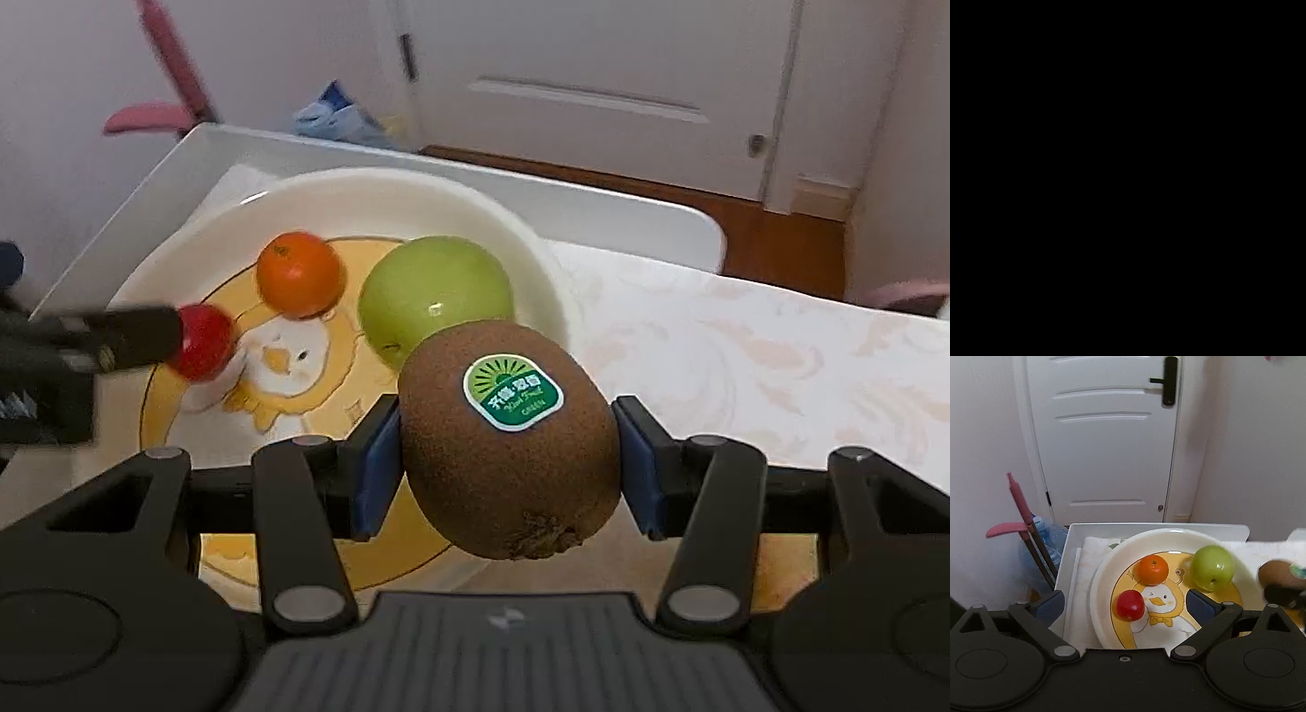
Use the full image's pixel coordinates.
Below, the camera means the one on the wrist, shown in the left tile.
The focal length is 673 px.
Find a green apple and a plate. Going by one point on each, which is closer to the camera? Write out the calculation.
Green apple: at (437, 283), depth ≈ 22.3 cm
Plate: at (404, 189), depth ≈ 28.8 cm
Compare the depths: 22.3 < 28.8
Closer: green apple
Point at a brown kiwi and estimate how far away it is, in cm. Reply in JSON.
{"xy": [508, 445], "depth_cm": 11.6}
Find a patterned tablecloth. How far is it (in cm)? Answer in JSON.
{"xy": [809, 363], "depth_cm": 24.5}
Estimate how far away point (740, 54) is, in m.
1.10
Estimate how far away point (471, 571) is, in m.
0.19
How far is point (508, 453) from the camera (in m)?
0.12
